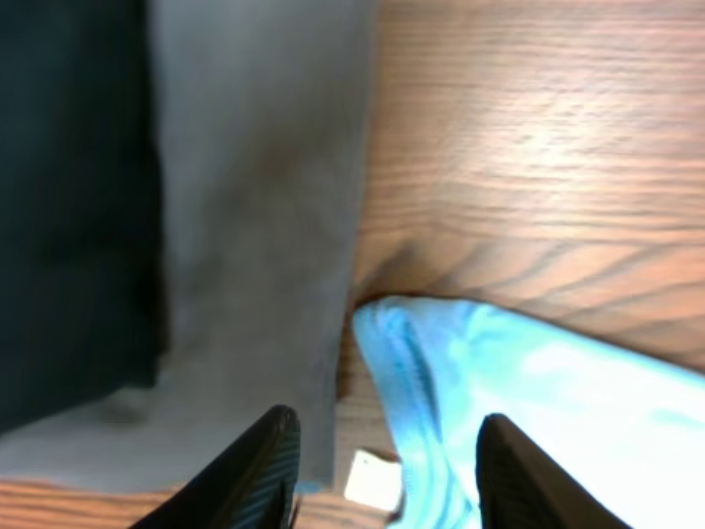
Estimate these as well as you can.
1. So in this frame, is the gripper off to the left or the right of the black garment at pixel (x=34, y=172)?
right
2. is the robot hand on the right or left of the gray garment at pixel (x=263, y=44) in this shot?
right
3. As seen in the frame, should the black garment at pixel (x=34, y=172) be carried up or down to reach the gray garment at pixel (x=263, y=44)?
up
